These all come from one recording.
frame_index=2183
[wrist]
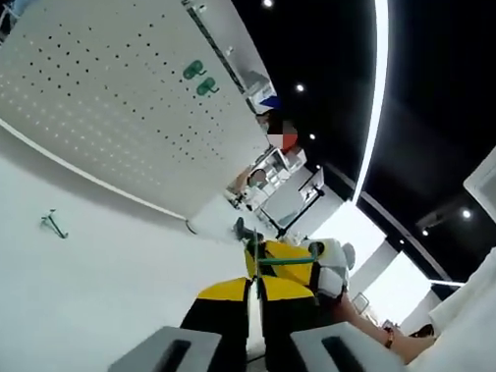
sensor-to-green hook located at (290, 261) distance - 4.9 inches
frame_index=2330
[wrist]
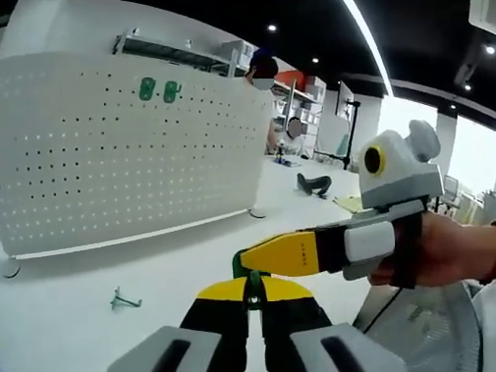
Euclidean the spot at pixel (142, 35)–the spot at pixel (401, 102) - 227.5 inches
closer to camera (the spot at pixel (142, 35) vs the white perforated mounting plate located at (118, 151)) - The white perforated mounting plate located at (118, 151)
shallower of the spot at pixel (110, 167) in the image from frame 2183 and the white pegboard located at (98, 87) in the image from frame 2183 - The white pegboard located at (98, 87) in the image from frame 2183
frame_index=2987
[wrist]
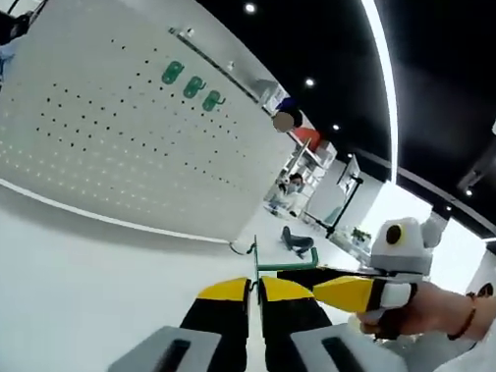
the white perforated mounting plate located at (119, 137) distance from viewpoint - 12.1 inches
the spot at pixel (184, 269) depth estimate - 15.1 inches
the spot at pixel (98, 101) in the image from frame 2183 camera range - 10.8 inches
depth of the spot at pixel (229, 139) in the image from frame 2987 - 18.0 inches
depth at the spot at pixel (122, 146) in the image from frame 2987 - 12.4 inches
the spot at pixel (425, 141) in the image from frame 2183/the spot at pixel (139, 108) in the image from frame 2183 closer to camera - The spot at pixel (139, 108) in the image from frame 2183
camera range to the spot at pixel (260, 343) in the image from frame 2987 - 11.2 inches
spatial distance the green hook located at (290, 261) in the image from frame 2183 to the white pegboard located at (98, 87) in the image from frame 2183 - 15.0 inches
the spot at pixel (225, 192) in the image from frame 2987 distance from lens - 20.8 inches
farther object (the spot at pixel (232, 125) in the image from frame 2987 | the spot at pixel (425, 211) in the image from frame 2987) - The spot at pixel (425, 211) in the image from frame 2987
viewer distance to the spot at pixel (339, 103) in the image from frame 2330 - 70.2 inches
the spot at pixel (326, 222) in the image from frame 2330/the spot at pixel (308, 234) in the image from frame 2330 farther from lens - The spot at pixel (326, 222) in the image from frame 2330
